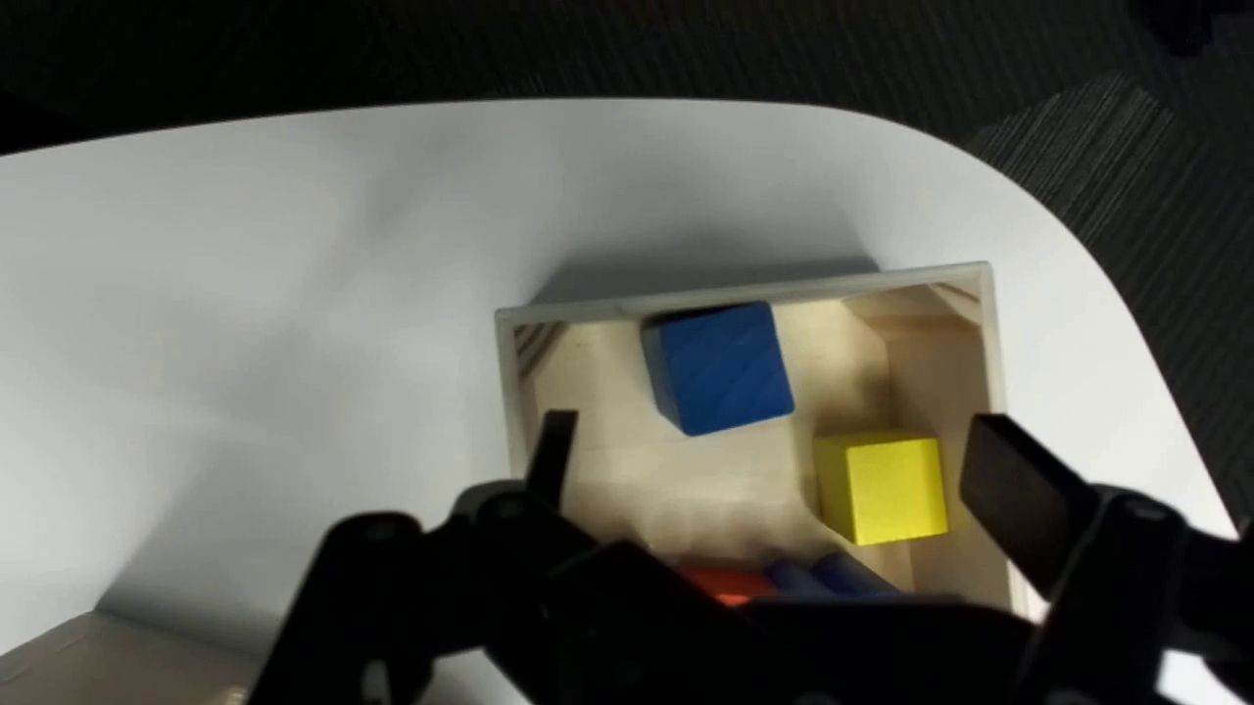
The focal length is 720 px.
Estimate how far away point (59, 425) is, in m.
0.229
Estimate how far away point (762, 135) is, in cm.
24.7
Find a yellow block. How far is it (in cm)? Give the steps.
Pixel: (888, 491)
Edges: (816, 494), (943, 482)
Apparent size = sqrt((943 - 816)^2 + (494 - 482)^2) = 128 px
Real size ≈ 4.1 cm
Depth = focal length * real size / apparent size = 720 * 4.1 / 128 = 23.1 cm
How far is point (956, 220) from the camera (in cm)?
25.4
